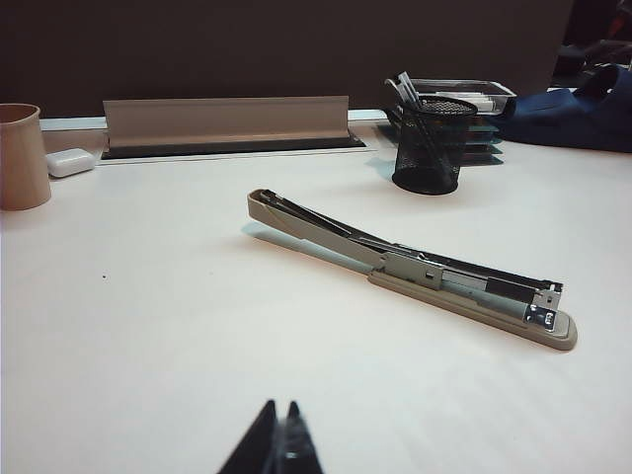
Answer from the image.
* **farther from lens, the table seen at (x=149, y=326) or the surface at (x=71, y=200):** the surface at (x=71, y=200)
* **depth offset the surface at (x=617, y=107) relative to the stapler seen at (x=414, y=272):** 30.9 centimeters
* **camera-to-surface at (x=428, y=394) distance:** 28.4 centimeters
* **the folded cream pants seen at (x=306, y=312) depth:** folded cream pants not found
